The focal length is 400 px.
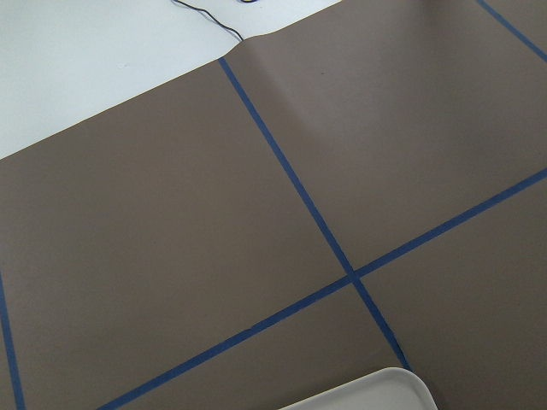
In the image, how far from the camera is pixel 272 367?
1.412 ft

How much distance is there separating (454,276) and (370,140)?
0.20 meters

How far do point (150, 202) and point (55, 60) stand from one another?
503 mm

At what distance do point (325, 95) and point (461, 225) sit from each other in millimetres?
255

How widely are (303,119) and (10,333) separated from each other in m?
0.46

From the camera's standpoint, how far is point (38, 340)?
47.3 centimetres

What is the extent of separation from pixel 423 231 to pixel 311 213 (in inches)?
5.30

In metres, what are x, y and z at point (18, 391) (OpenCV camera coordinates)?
(-0.292, 0.211, 0.451)

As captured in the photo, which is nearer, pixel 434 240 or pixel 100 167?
pixel 434 240

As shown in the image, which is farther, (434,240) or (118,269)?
(118,269)

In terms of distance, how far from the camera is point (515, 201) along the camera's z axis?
1.556 ft

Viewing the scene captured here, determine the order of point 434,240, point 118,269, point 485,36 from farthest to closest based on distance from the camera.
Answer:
1. point 485,36
2. point 118,269
3. point 434,240

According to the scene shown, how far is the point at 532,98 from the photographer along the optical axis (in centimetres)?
52.9

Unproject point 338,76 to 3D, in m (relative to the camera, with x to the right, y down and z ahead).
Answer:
(0.094, -0.192, 0.582)

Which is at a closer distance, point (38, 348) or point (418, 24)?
point (38, 348)

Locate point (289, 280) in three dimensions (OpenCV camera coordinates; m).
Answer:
(0.018, 0.086, 0.467)

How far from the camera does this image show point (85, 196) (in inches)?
21.57

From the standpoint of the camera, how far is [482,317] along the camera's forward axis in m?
0.43

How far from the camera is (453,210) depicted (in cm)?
47.9

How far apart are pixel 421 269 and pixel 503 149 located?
0.645 feet

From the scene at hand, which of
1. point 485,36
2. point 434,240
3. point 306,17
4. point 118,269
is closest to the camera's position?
point 434,240

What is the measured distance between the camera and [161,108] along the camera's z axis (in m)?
0.60

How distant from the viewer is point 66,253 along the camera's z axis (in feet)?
1.69
